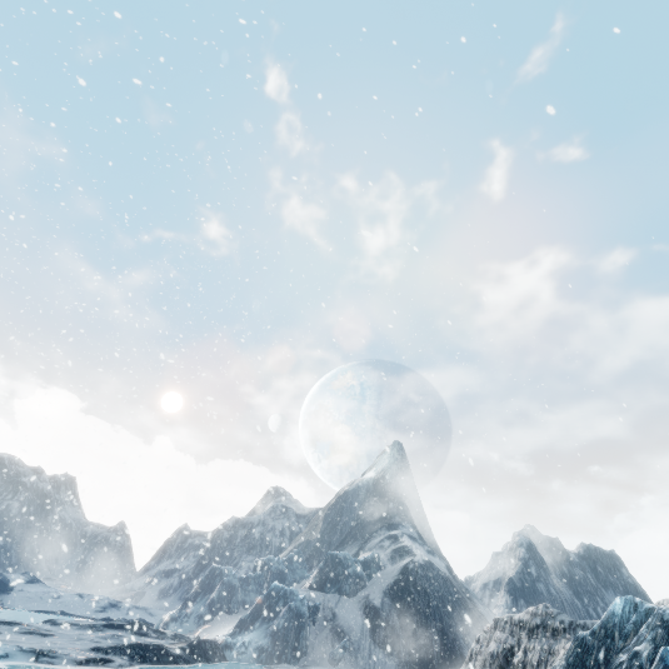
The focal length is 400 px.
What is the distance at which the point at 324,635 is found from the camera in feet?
116

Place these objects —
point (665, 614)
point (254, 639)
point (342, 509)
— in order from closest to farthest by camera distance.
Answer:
point (665, 614), point (254, 639), point (342, 509)

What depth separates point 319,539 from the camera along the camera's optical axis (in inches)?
2344

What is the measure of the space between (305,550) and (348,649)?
1014 inches

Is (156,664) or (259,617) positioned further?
(259,617)

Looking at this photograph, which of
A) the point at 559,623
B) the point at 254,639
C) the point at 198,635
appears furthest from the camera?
the point at 198,635

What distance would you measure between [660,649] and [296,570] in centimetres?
5129

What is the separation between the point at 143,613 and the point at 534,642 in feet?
211

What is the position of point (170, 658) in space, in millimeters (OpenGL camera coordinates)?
(-10526, -20871, -23950)

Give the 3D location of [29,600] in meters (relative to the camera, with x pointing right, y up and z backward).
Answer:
(-43.39, -38.26, -52.37)

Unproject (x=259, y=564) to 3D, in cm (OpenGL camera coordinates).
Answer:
(-1070, -3260, -5370)

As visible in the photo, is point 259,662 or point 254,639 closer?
point 259,662

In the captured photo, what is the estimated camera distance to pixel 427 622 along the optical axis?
37063 mm

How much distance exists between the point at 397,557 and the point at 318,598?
1211 centimetres

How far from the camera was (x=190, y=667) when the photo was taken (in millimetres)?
24389

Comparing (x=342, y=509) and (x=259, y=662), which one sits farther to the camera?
(x=342, y=509)

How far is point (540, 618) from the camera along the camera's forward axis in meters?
18.3

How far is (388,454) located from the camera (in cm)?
7618

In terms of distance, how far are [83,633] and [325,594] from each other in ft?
74.2

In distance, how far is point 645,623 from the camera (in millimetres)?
13072

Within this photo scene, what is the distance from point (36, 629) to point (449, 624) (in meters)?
34.4

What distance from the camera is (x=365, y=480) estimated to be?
2775 inches

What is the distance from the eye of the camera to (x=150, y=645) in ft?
80.1
